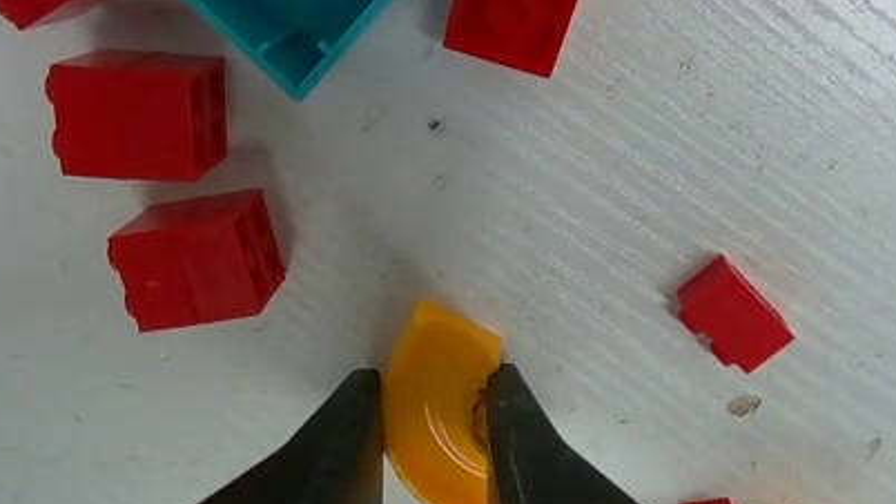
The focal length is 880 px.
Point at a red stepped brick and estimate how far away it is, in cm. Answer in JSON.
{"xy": [139, 114], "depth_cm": 12.2}
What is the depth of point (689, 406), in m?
0.151
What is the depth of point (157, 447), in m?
0.160
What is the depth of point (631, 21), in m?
0.127
